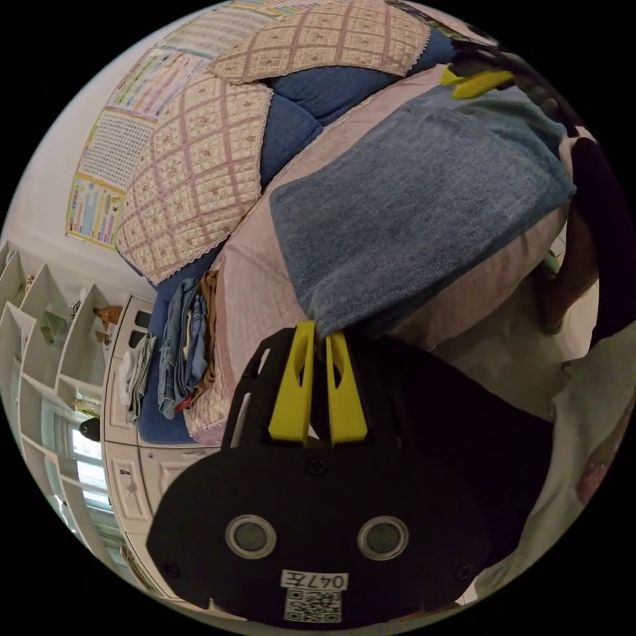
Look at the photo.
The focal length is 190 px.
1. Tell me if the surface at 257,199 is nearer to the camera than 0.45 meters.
no
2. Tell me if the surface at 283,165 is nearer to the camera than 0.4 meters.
no
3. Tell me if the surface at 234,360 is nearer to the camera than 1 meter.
yes
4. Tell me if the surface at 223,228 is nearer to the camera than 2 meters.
yes
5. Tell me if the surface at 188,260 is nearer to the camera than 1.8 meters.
yes
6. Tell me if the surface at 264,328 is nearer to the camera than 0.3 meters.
no
